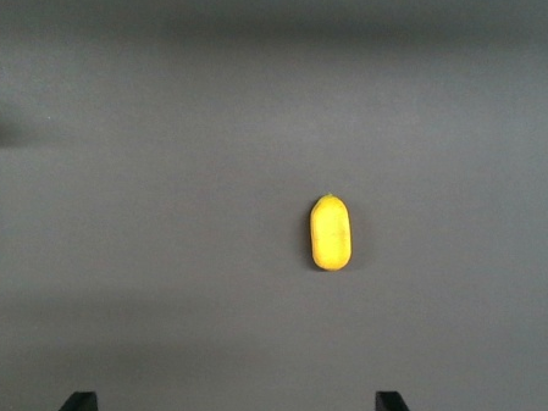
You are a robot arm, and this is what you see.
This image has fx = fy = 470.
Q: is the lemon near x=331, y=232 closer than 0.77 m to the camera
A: Yep.
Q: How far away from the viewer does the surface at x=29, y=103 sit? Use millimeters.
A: 547 mm.
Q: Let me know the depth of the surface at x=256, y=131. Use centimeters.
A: 56.5 cm.
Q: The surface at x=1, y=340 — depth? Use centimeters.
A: 56.5 cm.
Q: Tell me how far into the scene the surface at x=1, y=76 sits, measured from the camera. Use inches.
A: 21.4 in.
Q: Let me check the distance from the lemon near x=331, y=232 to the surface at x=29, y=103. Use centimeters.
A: 38.0 cm.
